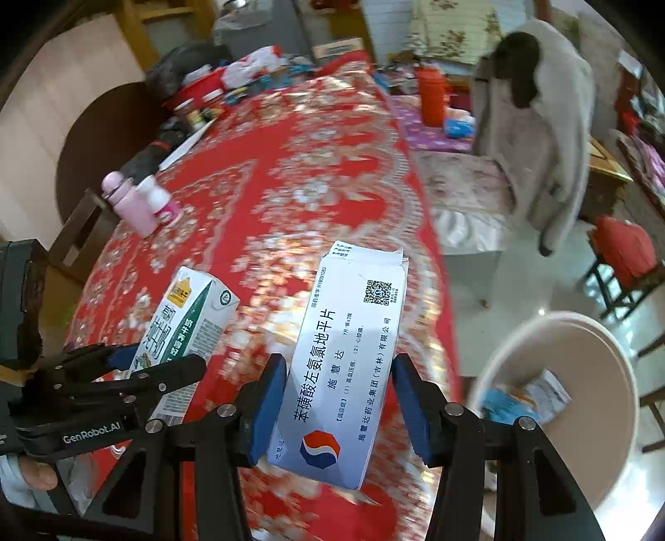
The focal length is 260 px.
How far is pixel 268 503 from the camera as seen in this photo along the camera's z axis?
152 mm

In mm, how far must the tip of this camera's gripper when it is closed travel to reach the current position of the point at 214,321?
88

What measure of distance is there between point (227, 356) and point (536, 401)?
44.3 cm

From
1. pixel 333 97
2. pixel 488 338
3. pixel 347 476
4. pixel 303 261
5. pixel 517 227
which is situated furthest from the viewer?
pixel 488 338

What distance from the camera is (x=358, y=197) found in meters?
0.30

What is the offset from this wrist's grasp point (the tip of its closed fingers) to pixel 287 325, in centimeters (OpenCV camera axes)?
(-4.4, -1.0, 10.4)

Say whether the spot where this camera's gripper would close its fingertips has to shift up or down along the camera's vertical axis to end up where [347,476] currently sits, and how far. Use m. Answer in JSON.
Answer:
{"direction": "down", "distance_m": 0.040}

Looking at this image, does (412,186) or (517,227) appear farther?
(517,227)

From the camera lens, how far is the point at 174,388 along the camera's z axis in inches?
4.72

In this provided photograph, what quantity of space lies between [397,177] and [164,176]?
2.524 ft

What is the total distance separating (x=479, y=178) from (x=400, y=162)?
0.53m

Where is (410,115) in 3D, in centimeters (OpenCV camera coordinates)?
(40.8, -95.9, 107.6)

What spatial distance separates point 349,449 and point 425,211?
0.27 meters

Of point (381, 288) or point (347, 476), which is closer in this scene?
point (347, 476)

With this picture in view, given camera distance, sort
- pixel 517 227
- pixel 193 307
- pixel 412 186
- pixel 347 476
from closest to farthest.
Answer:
pixel 347 476, pixel 193 307, pixel 412 186, pixel 517 227

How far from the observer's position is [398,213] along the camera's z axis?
27.3cm

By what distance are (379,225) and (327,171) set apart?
152mm

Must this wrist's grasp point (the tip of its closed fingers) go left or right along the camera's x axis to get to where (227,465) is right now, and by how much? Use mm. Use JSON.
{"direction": "left", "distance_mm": 28}

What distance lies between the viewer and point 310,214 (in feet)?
1.01

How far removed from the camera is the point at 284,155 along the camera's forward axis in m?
0.42

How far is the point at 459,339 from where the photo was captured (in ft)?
2.92

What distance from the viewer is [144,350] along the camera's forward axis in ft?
0.46

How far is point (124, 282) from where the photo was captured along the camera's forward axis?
1.228 feet

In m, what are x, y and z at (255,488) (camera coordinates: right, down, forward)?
(-0.065, 0.158, 0.161)

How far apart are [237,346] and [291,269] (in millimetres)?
97

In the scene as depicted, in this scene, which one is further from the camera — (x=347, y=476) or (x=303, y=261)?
(x=303, y=261)

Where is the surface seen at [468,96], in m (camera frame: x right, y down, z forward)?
(0.850, -1.261, 1.085)
